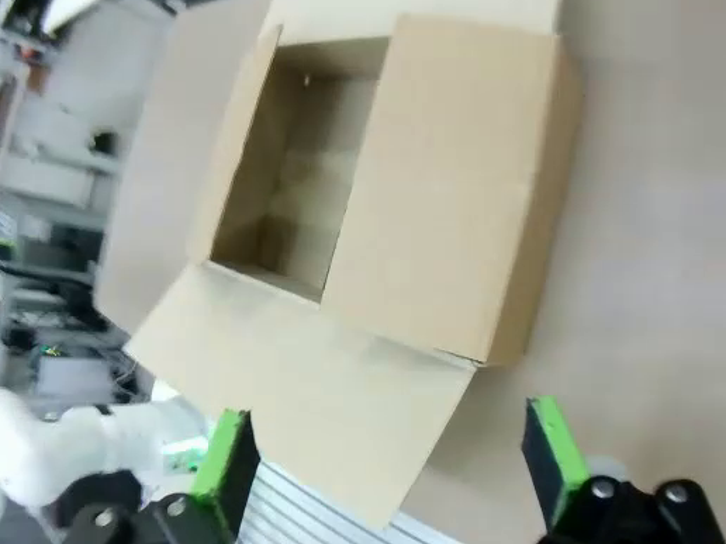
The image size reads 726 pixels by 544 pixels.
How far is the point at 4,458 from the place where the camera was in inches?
20.27

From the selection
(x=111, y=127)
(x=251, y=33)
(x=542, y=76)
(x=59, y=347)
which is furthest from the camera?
(x=111, y=127)

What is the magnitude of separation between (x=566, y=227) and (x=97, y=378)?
2281mm

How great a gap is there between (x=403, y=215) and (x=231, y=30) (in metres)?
0.561

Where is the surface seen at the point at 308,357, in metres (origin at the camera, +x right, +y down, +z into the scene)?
(-0.043, 0.069, 0.403)

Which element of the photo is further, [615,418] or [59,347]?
[59,347]

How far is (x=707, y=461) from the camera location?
317 millimetres

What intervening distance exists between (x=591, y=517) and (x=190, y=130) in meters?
0.779

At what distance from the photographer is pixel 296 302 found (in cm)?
44.3

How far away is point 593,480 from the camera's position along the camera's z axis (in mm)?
100

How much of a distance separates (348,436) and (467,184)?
0.194 metres

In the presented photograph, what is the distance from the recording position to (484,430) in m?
0.430

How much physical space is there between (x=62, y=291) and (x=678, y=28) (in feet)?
8.143

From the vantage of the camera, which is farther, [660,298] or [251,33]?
[251,33]

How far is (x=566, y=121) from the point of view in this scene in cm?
37.5

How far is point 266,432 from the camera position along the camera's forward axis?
1.230 ft

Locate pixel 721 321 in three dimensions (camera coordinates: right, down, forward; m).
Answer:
(0.278, 0.038, 0.327)

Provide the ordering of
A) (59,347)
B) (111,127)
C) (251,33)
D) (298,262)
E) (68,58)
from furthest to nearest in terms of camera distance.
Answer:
(68,58) → (111,127) → (59,347) → (251,33) → (298,262)

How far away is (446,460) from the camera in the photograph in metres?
0.448

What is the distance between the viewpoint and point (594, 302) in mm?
390

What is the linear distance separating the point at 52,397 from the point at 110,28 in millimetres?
2702

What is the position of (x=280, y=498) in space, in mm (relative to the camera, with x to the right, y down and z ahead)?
(-129, 353, 735)

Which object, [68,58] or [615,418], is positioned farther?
[68,58]
